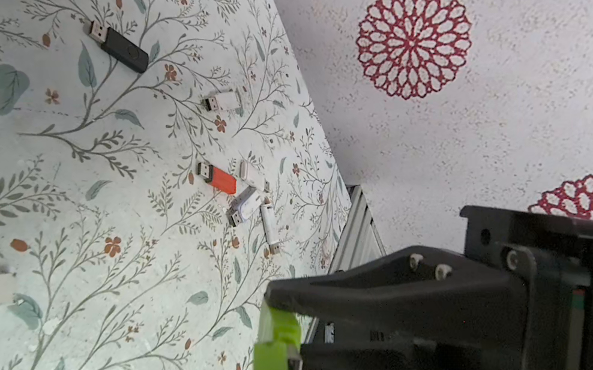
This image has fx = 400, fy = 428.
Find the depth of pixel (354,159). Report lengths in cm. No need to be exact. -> 79 centimetres
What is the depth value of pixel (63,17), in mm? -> 288 millimetres
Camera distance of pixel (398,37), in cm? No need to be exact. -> 66 centimetres
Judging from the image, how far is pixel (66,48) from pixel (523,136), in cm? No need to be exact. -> 67 centimetres
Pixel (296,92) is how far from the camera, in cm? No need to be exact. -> 62 centimetres
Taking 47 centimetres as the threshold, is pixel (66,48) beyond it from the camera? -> nope
